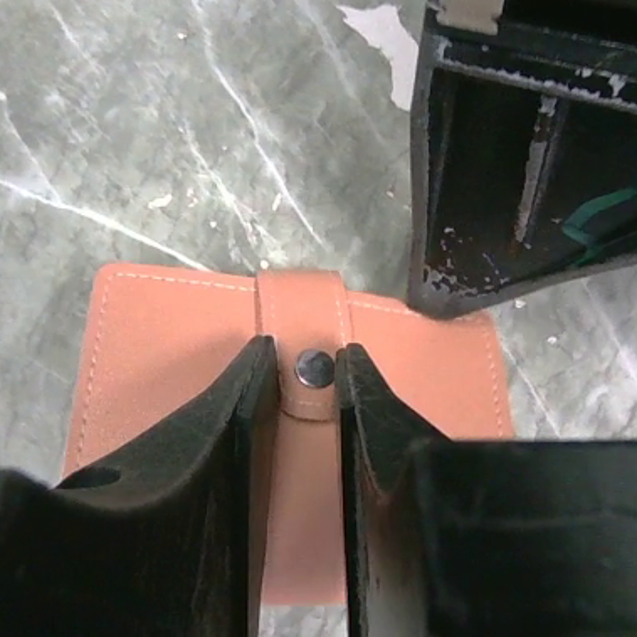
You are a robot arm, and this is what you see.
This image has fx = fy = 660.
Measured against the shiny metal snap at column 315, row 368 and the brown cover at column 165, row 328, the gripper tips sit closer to the shiny metal snap.
